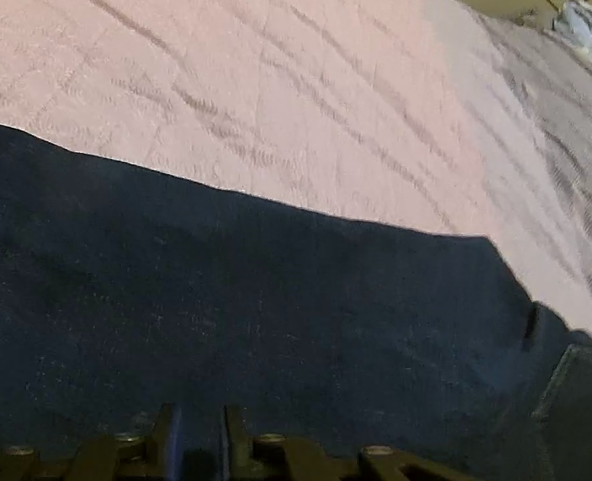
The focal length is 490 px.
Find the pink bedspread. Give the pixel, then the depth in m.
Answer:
[148,38], 0.351 m

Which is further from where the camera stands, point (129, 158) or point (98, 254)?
point (129, 158)

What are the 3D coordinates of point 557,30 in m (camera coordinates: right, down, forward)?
(0.906, -0.731, 1.402)

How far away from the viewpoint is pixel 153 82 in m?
0.324

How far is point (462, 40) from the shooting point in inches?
34.26

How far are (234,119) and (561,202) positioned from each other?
1.866 feet

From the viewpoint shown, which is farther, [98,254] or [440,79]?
[440,79]

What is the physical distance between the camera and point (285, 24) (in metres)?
0.482

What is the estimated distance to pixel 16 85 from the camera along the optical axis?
0.820ft

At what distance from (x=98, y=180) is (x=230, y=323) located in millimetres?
98

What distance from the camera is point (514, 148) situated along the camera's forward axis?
0.679 m

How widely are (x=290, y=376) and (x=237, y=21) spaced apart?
35.3 centimetres

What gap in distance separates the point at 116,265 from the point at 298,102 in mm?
254

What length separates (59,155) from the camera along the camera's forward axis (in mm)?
232

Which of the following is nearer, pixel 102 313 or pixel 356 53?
pixel 102 313

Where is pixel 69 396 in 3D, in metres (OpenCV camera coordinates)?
(-0.083, 0.057, 0.163)

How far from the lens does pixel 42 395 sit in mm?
158

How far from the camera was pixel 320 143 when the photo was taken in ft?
1.300
